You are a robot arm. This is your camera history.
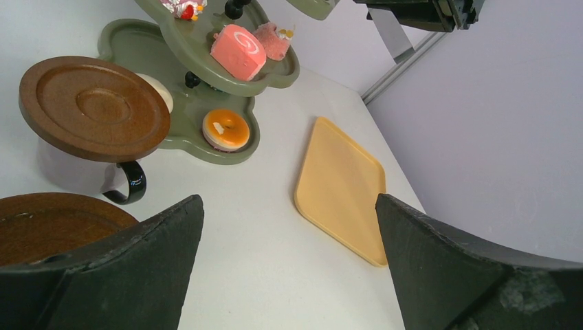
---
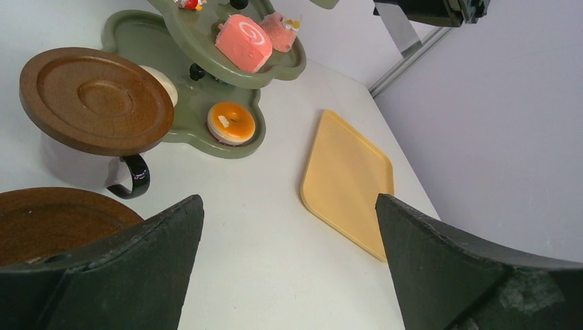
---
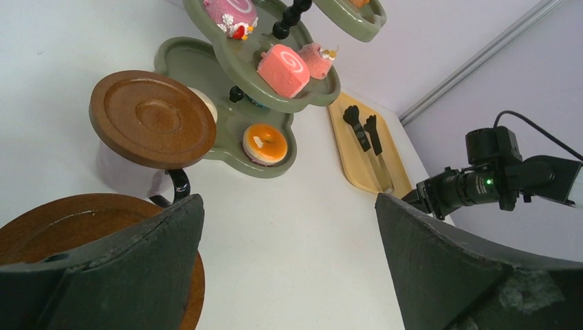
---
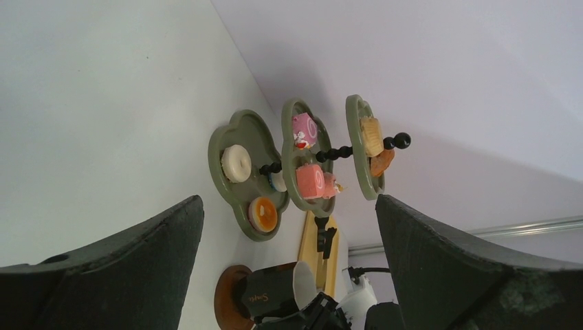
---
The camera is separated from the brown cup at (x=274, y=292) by 0.418 m.
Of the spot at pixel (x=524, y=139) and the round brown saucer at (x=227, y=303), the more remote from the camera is the spot at pixel (x=524, y=139).
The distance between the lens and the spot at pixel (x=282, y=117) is 0.513 m.
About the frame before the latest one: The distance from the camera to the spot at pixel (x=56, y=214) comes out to 0.157 m.
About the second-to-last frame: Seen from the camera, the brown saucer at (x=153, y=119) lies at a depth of 0.270 m.
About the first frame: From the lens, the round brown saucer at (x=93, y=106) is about 0.248 m away.
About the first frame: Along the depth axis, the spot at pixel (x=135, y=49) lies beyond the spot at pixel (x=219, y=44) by 0.104 m.
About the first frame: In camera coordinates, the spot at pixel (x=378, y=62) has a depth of 0.897 m.
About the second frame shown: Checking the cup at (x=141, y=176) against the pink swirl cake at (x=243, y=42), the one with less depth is the cup.
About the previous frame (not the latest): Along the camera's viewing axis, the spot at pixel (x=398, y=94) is 0.906 m out.
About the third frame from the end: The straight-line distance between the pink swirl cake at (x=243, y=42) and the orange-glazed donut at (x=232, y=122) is 0.127 m.
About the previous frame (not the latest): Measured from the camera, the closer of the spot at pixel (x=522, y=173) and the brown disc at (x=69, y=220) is the brown disc at (x=69, y=220).
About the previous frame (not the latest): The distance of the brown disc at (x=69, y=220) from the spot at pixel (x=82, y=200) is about 0.013 m.
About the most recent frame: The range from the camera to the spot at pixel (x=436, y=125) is 0.755 m.
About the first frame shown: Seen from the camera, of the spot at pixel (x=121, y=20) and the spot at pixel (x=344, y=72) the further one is the spot at pixel (x=344, y=72).
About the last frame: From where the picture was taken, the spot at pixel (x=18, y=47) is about 0.290 m away.
